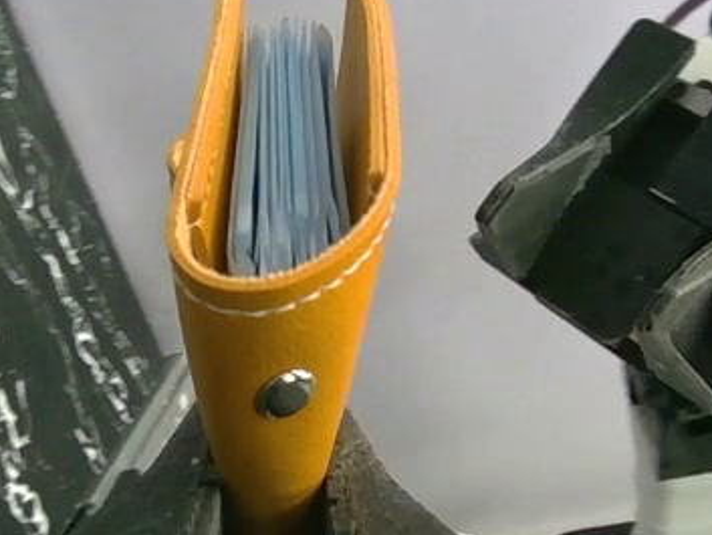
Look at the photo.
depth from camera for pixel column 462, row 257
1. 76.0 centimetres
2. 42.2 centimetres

1. 76.0 centimetres

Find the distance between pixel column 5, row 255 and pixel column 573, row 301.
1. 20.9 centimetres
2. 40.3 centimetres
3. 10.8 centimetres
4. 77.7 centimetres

2. 40.3 centimetres

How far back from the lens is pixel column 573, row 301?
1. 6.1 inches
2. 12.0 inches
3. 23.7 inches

2. 12.0 inches

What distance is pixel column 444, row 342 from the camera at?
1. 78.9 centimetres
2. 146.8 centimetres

1. 78.9 centimetres

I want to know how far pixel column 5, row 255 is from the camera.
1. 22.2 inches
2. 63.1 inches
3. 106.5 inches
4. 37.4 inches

1. 22.2 inches

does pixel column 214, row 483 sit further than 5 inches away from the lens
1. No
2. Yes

1. No

